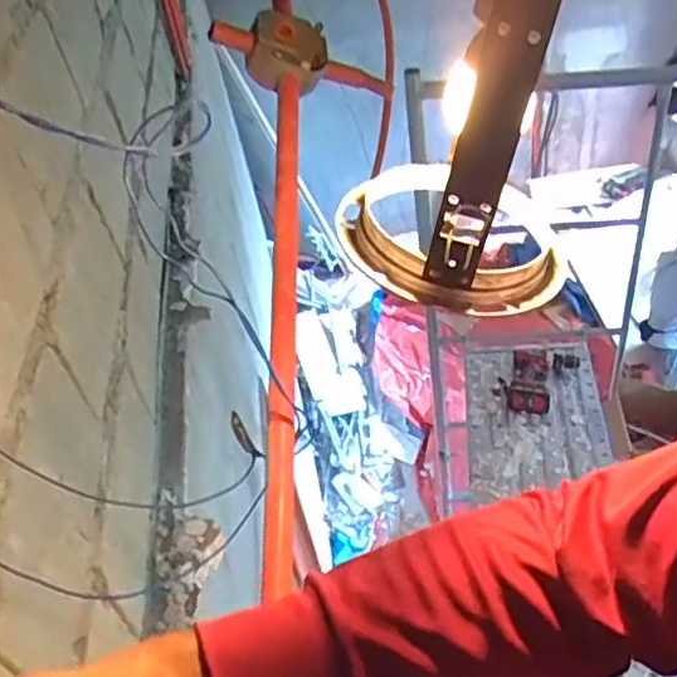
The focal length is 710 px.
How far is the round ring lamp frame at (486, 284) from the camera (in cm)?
43.3
